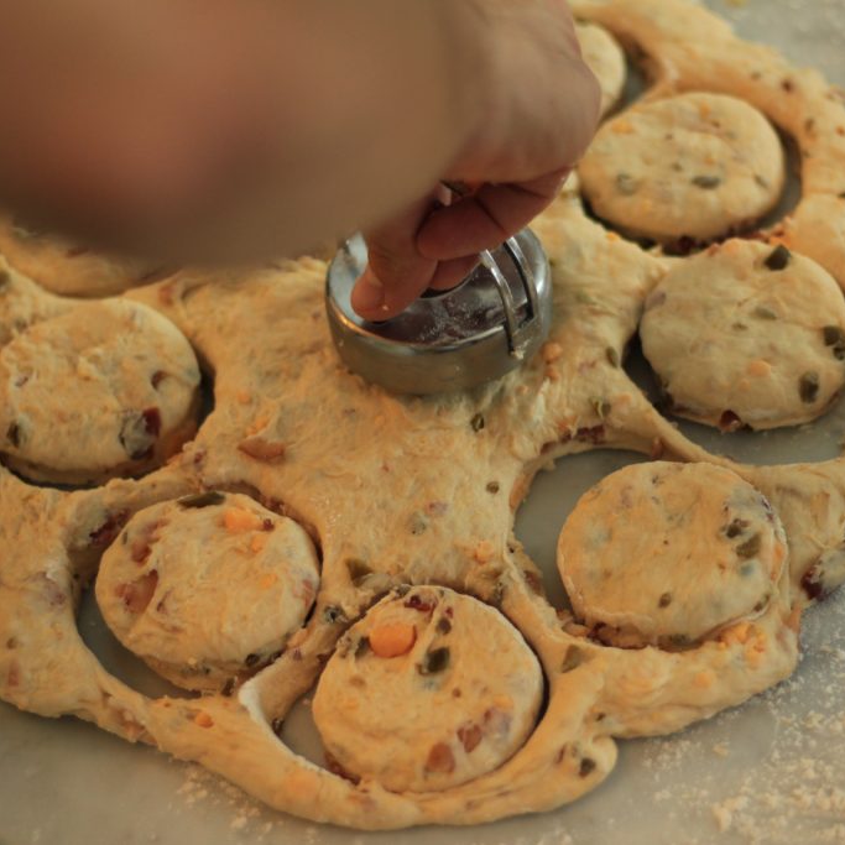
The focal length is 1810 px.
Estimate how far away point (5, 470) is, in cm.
57.9
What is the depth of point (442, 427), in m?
0.569
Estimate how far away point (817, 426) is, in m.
0.590
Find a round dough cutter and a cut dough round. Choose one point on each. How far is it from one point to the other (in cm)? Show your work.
Round dough cutter: pixel (446, 321), depth ≈ 55.5 cm
Cut dough round: pixel (428, 690), depth ≈ 51.7 cm
Difference across the image ≈ 10.8 cm
Depth difference = 55.5 - 51.7 = 3.8 cm
Straight-line distance = √(difference across the image² + depth difference²) = √(10.8² + 3.8²) = 11.4 cm
